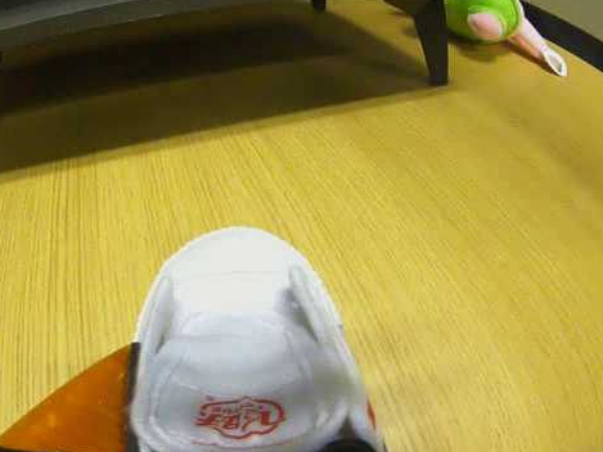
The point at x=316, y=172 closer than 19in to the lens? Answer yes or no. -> yes
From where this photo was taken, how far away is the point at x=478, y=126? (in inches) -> 12.1
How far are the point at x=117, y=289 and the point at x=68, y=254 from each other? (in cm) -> 4.1
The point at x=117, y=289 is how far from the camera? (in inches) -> 7.5
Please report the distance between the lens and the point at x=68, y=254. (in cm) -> 20.0
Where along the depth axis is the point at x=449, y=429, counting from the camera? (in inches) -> 6.1
